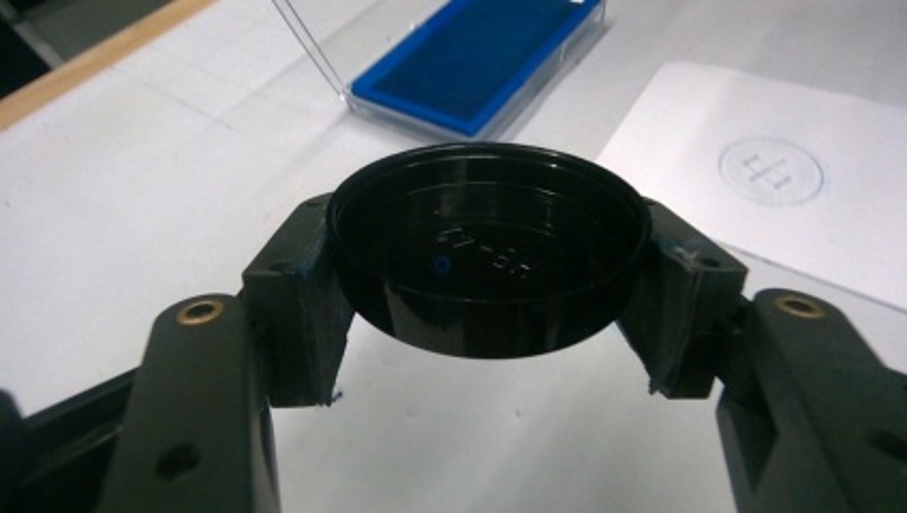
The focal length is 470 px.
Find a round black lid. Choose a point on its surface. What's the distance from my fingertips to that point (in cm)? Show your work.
Where the fingertips would meet: pixel (474, 236), depth ≈ 10.8 cm
Round black lid: pixel (486, 257), depth ≈ 9.6 cm
Ahead = object depth − fingertip depth = 9.6 − 10.8 = -1.2 cm
Right of the fingertips ≈ 0.2 cm
Down from the fingertips ≈ 0.5 cm
Distance = √(ahead² + right² + down²) = √((-1.2)² + 0.2² + 0.5²) = 1.3 cm
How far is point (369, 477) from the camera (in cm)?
15.0
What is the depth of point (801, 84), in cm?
22.4
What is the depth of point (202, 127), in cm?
27.9
